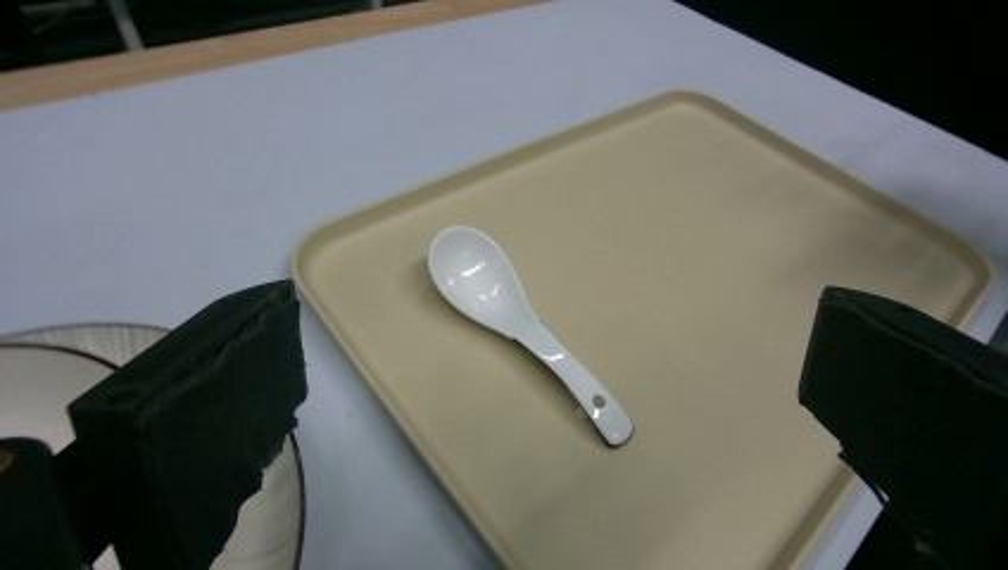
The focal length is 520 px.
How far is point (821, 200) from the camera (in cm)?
38.0
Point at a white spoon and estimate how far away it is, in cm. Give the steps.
Location: (474, 274)
Opposite edges: (437, 237), (630, 430)
Span in the image = sqrt((630 - 437)^2 + (430 - 237)^2) = 273 px
Actual span ≈ 13.5 cm
Depth = focal length * actual span / span in the image = 520 * 13.5 / 273 = 25.7 cm
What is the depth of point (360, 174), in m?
0.337
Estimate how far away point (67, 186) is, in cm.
29.7
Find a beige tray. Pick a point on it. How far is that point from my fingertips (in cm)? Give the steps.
Where the fingertips would meet: pixel (548, 319), depth ≈ 11.4 cm
Beige tray: pixel (676, 229), depth ≈ 33.8 cm
Ahead = object depth - fingertip depth = 33.8 - 11.4 = 22.4 cm
Right of the fingertips ≈ 10.3 cm
Down from the fingertips ≈ -4.4 cm
Distance = sqrt(ahead^2 + right^2 + down^2) = sqrt(22.4^2 + 10.3^2 + (-4.4)^2) = 25.0 cm
